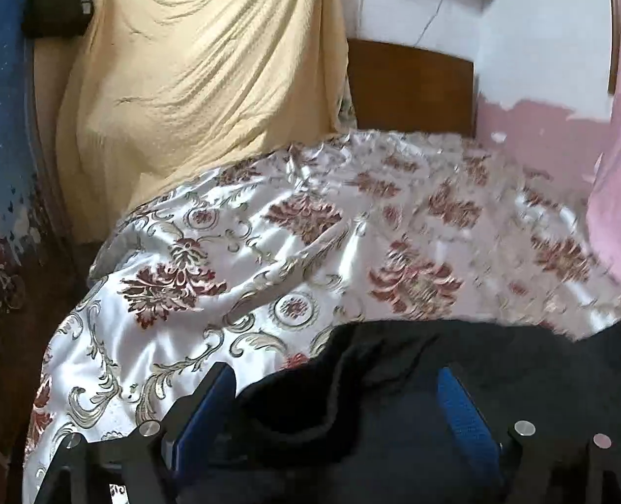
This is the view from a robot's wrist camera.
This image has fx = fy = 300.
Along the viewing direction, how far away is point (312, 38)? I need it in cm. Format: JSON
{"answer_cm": 105}

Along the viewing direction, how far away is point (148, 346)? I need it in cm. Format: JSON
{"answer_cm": 30}

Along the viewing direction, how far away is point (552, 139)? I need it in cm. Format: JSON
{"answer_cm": 90}

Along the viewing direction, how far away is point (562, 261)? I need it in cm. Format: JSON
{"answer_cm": 49}

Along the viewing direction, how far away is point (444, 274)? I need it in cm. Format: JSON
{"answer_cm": 46}

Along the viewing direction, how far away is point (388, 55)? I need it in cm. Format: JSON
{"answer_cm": 122}

